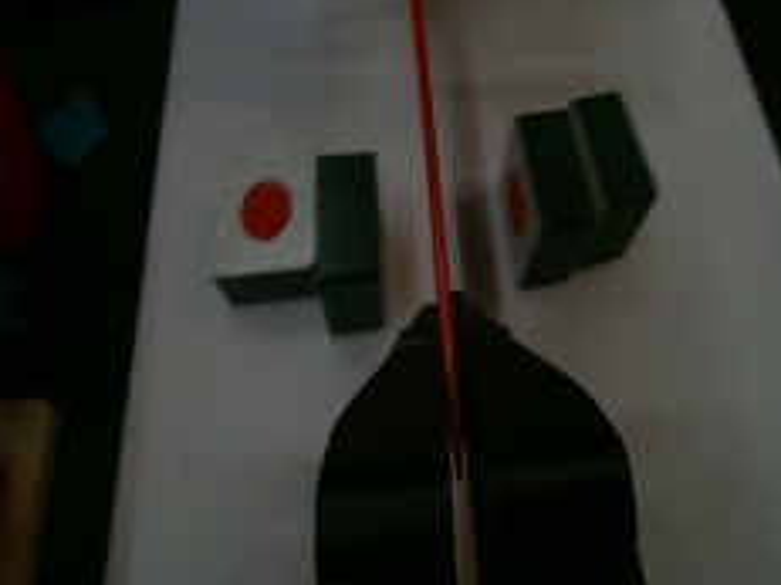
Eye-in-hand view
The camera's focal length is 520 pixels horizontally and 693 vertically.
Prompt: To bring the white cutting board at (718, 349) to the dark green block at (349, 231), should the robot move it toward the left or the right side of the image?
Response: left

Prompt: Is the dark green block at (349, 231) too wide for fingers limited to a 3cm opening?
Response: Nope

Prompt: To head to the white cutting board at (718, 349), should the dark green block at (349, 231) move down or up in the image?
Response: down

